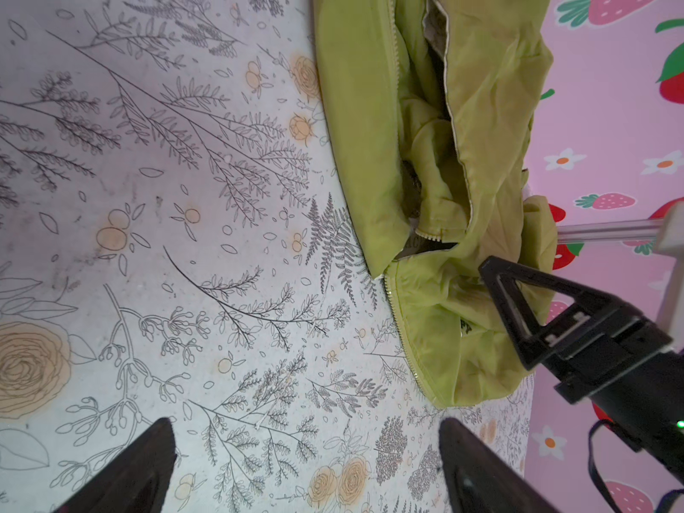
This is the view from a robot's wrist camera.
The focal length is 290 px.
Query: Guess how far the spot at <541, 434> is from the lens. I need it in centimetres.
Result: I'd say 69.4 centimetres.
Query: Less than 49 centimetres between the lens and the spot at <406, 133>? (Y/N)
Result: Y
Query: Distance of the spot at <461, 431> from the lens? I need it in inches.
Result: It's roughly 3.5 inches from the lens.
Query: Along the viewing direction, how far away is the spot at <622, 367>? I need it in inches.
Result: Roughly 7.9 inches.
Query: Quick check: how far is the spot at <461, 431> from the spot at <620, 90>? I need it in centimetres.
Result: ~60.6 centimetres
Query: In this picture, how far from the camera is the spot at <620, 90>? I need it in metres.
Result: 0.484 metres or so.
